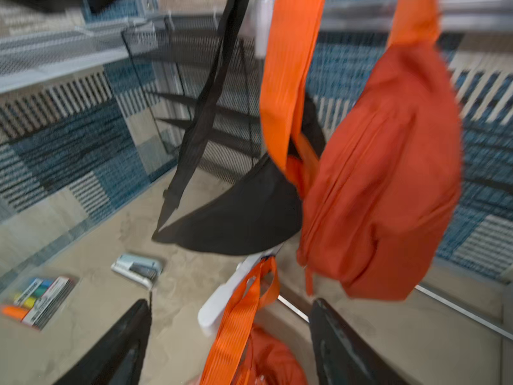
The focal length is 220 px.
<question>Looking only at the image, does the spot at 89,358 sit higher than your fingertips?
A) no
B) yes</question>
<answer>A</answer>
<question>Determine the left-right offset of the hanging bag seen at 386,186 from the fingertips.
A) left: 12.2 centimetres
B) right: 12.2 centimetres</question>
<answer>B</answer>
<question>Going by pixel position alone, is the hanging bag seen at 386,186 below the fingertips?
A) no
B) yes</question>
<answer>A</answer>
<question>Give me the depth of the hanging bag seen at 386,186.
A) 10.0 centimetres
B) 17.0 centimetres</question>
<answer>B</answer>
